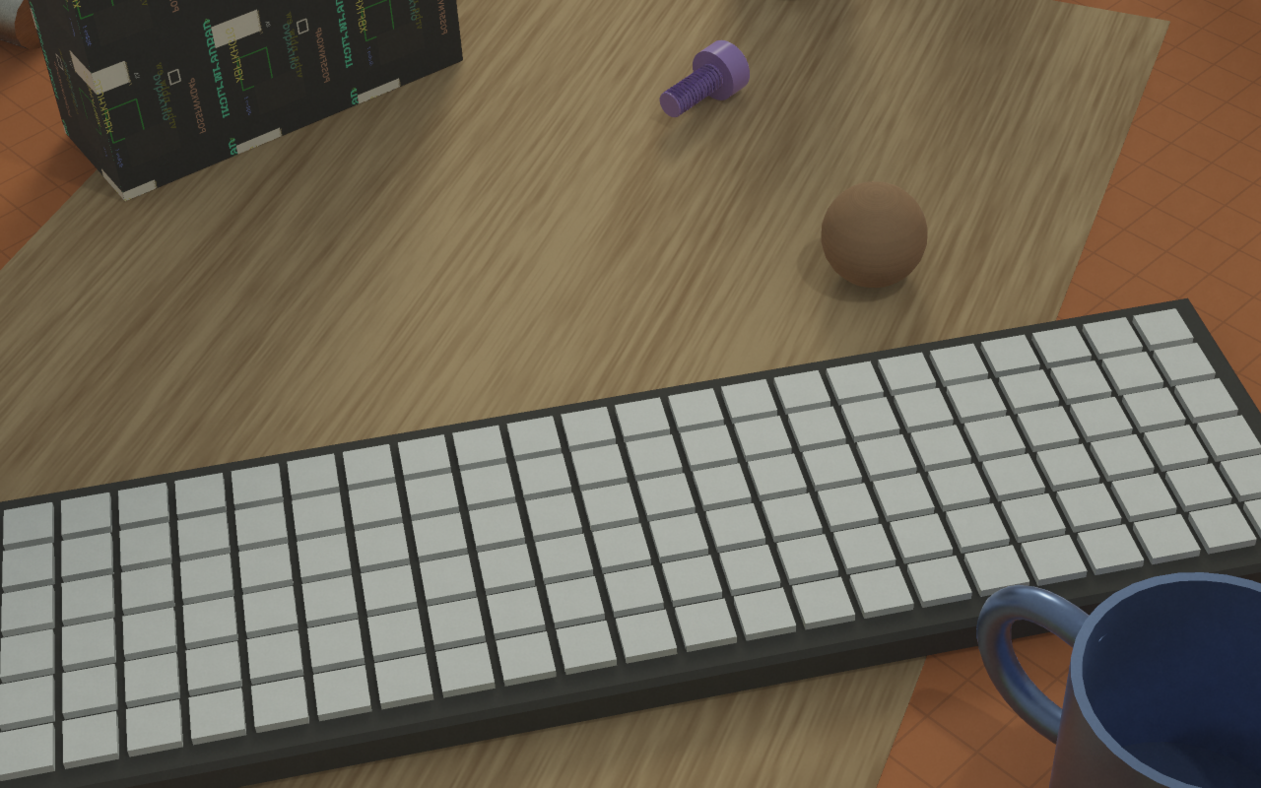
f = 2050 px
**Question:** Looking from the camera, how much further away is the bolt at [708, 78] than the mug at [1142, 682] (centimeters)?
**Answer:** About 26.2 centimetres

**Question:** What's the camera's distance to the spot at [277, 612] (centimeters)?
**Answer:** About 64.9 centimetres

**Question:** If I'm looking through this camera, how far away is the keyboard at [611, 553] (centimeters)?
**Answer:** About 66.2 centimetres

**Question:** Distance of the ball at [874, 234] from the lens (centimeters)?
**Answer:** About 75.0 centimetres

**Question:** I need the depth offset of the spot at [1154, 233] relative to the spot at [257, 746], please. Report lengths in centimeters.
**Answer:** About 18.1 centimetres

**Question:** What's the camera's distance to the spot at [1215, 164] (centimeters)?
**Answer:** About 82.6 centimetres

